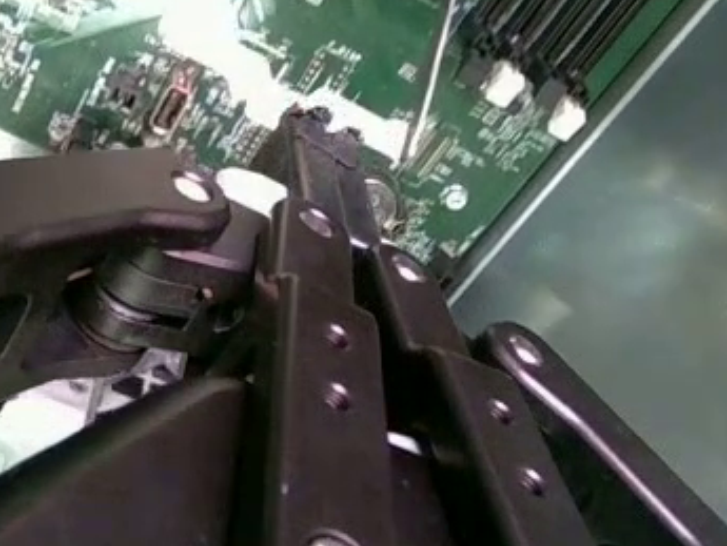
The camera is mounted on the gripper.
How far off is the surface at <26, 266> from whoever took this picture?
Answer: 8.7 cm
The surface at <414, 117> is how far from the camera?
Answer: 23.8 cm
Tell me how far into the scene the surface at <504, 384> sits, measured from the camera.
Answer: 10.8 cm
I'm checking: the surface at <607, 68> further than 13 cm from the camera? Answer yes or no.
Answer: yes
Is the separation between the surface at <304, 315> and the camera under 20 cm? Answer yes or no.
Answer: yes
